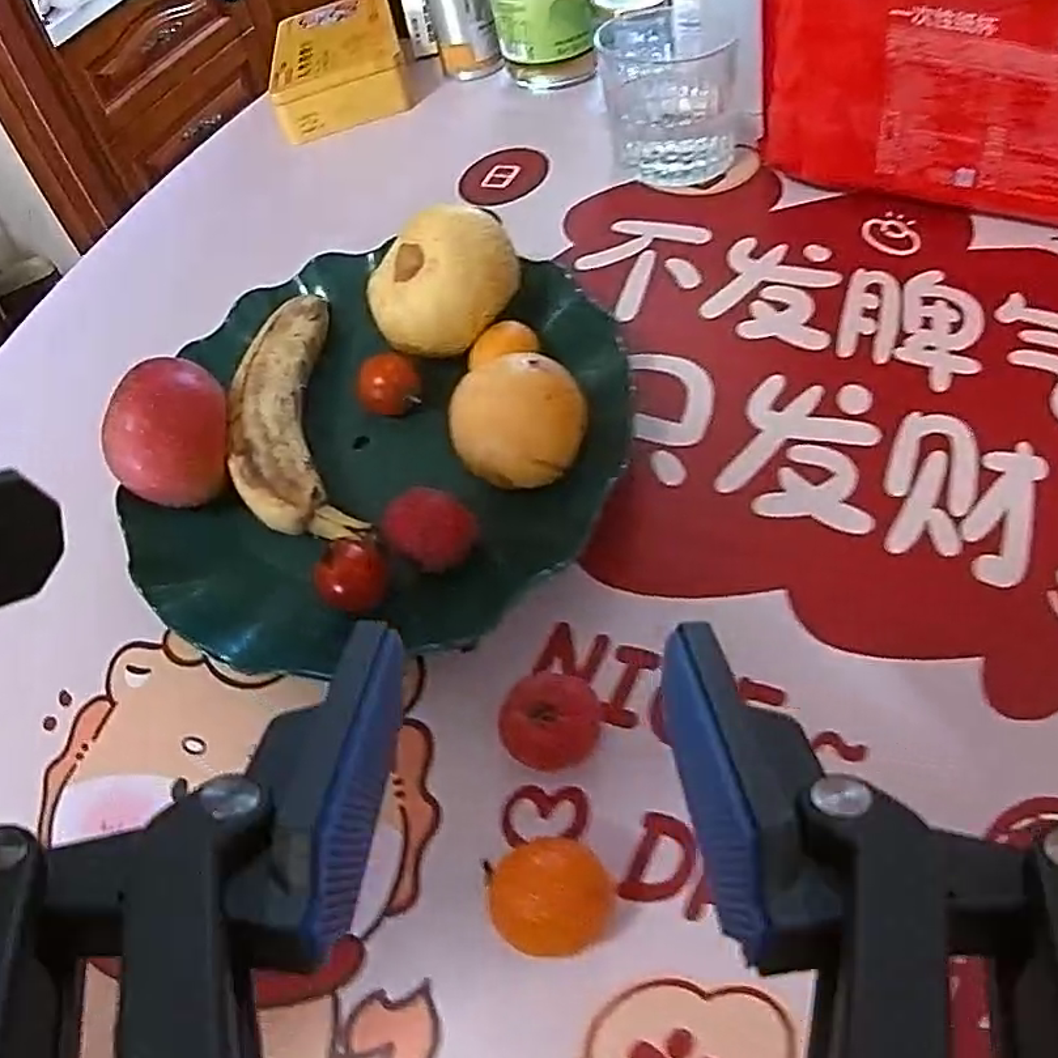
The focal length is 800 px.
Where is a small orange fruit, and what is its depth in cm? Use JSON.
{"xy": [546, 896], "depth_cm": 20.7}
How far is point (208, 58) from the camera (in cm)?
136.6
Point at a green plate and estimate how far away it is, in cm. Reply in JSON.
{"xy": [226, 583], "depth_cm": 31.9}
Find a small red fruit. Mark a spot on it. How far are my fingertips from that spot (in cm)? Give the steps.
Where the fingertips would meet: at (539, 656), depth ≈ 12.9 cm
Small red fruit: at (553, 713), depth ≈ 25.0 cm
Ahead = object depth − fingertip depth = 25.0 − 12.9 = 12.1 cm
Right of the fingertips ≈ 0.6 cm
Down from the fingertips ≈ 5.4 cm
Total distance = √(ahead² + right² + down²) = √(12.1² + 0.6² + 5.4²) = 13.3 cm
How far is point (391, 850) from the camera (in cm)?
25.3
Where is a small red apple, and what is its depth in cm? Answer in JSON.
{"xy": [169, 417], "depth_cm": 31.3}
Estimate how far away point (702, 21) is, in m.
0.472
